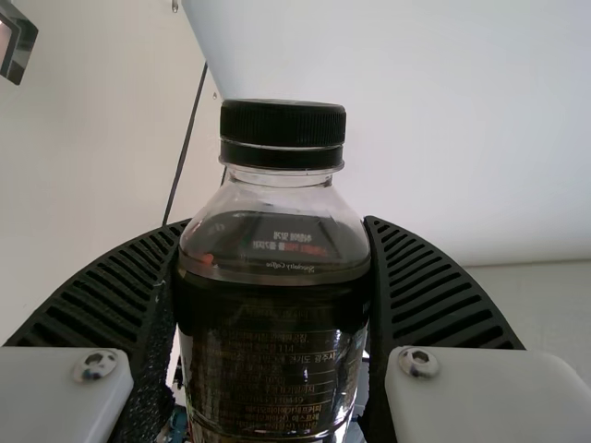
Input: Now determine: the cap located at (283,129) or the spot at (370,137), which is farther from the camera?
Output: the spot at (370,137)
Input: I want the one farther from the camera, the spot at (382,50) or the spot at (283,348).
Output: the spot at (382,50)
Input: The spot at (546,230) — depth? Roughly is fine.
Output: approximately 1.07 m
Input: Which object, the spot at (265,186) or the spot at (327,70), has more distance to the camera?
Output: the spot at (327,70)
Input: Estimate the distance between the camera and the spot at (224,422). Roughly is fine.
Output: approximately 0.10 m
